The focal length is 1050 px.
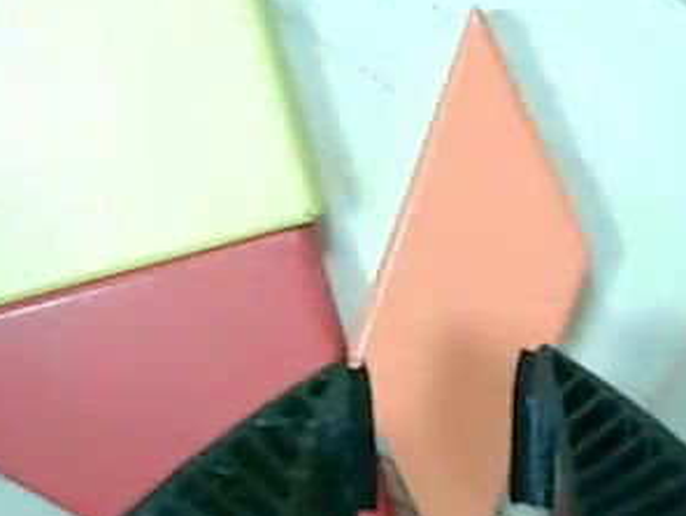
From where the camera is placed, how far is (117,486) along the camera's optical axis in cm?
14.9

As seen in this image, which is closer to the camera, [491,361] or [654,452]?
[654,452]

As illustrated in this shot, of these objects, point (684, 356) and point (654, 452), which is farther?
point (684, 356)

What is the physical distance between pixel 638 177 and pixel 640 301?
0.02m

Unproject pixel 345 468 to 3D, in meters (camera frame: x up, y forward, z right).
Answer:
(-0.024, 0.120, 0.000)

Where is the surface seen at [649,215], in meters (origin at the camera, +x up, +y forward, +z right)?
(0.006, 0.140, 0.041)

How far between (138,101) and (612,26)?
0.207 feet

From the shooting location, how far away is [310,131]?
0.473ft

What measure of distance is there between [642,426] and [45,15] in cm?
9.2

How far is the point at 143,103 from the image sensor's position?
0.14m

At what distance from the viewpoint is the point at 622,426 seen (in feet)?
0.37

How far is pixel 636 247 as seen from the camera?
5.53 inches

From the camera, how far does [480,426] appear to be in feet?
0.47

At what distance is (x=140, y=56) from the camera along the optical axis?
0.14m

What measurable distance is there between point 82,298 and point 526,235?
60 mm

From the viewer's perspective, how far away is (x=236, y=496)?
107 mm

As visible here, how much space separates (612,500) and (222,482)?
39 mm

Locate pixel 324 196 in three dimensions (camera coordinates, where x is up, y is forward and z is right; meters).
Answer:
(0.008, 0.145, -0.003)

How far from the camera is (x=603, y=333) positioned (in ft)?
0.47

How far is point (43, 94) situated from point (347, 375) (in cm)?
5.6

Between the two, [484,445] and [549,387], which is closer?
[549,387]
